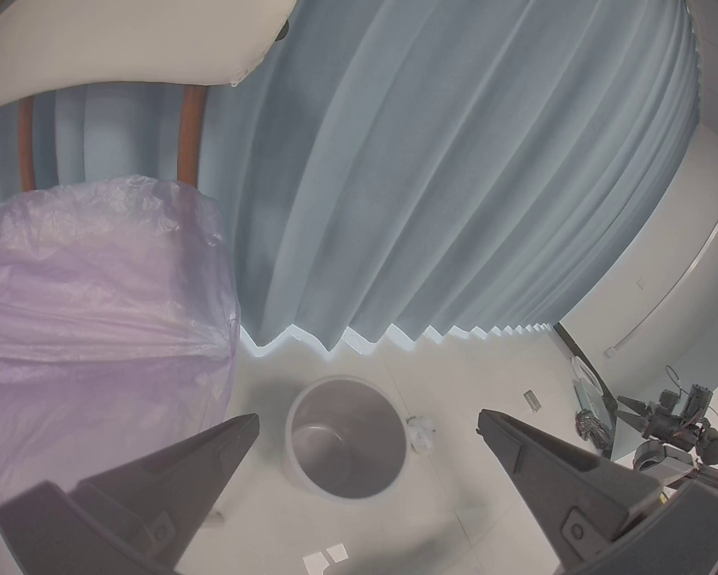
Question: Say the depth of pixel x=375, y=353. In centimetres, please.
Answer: 83.0 cm.

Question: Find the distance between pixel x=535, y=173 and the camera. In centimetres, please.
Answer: 51.5 cm.

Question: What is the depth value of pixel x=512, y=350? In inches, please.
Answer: 49.2 in.

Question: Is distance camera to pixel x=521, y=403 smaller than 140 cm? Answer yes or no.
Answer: Yes.

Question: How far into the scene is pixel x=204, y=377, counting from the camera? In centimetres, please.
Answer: 12.9 cm.

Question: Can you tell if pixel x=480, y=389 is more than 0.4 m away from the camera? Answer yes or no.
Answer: Yes.

